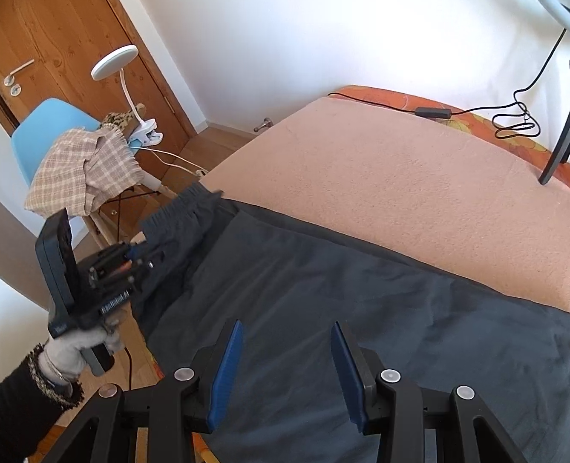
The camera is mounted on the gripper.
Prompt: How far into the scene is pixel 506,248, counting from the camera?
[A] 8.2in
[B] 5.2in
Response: A

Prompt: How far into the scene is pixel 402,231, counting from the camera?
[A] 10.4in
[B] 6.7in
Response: A

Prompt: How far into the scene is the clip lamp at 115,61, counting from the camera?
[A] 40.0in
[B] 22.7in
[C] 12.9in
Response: C

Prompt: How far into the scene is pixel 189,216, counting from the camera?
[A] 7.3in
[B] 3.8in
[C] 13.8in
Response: C

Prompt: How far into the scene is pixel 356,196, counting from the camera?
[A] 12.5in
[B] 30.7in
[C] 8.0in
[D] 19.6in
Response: A

